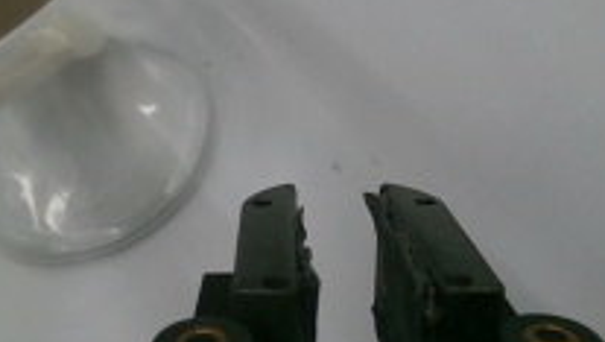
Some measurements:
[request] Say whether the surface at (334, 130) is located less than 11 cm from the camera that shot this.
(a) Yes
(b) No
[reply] b
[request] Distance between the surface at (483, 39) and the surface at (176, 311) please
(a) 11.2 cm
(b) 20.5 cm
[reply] a
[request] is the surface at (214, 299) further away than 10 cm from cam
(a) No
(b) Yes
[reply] a
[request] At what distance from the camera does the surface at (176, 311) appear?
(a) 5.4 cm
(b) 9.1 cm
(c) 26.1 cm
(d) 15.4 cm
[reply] d
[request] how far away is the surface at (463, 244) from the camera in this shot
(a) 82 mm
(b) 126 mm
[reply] a
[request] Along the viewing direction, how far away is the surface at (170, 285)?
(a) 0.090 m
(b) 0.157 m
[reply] b
